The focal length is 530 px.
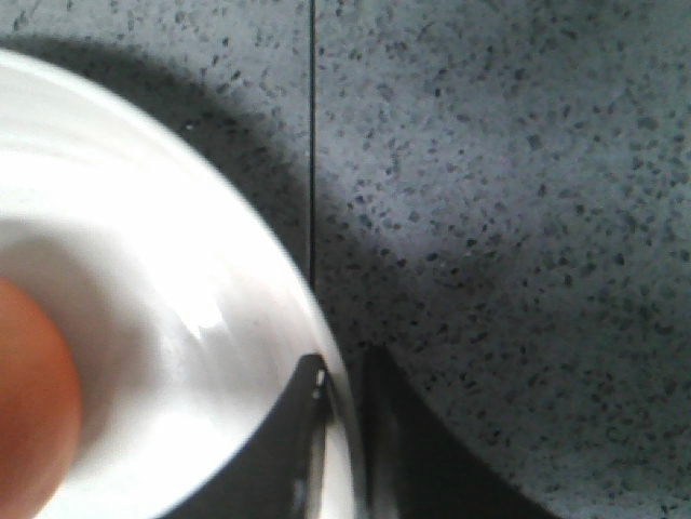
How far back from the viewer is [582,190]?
4.96 inches

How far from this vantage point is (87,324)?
0.454ft

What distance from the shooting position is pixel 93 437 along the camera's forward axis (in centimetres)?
14.1

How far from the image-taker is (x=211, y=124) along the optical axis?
134mm

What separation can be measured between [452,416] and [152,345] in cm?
7.9

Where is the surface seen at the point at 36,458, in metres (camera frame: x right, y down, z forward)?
(-0.065, 0.045, 0.114)

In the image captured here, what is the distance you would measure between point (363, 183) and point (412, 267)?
24 millimetres

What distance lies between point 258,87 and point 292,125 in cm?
1.3

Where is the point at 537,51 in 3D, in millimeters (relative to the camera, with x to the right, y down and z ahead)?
(45, -45, 124)

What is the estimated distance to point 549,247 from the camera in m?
0.128

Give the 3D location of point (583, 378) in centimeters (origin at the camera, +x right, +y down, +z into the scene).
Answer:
(5.9, 3.2, 13.0)

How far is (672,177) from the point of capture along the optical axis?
0.124 meters

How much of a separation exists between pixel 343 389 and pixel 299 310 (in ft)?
0.069

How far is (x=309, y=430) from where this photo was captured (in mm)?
83

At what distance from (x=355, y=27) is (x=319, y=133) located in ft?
0.086

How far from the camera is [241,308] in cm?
13.2

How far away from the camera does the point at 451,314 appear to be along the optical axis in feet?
0.435

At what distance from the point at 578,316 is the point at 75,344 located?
0.416 feet
